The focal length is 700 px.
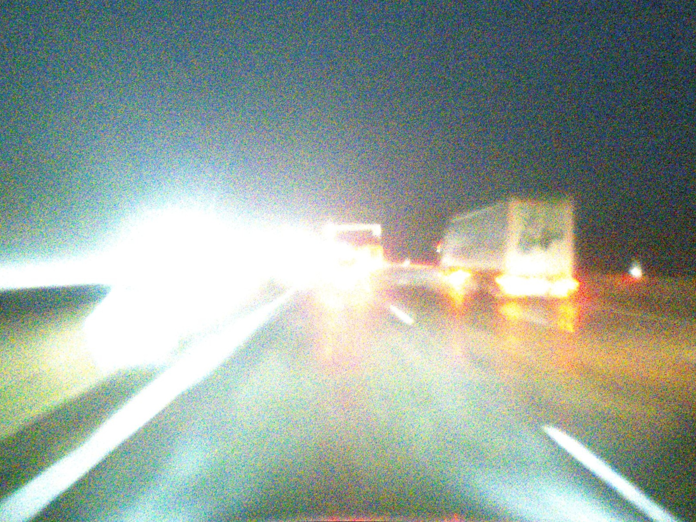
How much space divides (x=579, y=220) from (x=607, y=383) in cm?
1848

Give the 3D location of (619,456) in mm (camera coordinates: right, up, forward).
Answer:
(2166, -1484, 5617)

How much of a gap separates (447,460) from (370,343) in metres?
7.41

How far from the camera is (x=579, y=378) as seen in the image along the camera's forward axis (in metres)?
9.48

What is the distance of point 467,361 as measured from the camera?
10.7m

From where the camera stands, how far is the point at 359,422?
269 inches

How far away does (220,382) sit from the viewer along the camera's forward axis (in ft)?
28.5

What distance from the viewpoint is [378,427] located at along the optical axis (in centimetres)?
661

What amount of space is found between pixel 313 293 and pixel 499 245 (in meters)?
8.63

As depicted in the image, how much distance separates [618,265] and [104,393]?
2064 centimetres

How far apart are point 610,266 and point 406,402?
20.8 metres

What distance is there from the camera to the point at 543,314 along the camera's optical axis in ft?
87.8

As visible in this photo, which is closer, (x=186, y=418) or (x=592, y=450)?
(x=592, y=450)

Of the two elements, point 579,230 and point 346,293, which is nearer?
point 579,230

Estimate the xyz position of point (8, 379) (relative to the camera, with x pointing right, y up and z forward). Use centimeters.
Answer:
(-311, -104, 643)

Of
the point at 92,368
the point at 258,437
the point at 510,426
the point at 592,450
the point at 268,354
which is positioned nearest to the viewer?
the point at 592,450

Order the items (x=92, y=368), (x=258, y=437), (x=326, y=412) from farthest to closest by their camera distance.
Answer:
(x=92, y=368), (x=326, y=412), (x=258, y=437)

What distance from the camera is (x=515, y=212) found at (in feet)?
86.9

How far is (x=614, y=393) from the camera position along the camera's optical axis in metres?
8.45

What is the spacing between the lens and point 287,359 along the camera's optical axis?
1058cm

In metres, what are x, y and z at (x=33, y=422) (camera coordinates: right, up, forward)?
(-2.90, -1.42, 6.49)

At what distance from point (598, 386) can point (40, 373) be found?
21.3 feet

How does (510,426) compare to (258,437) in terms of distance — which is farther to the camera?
(510,426)
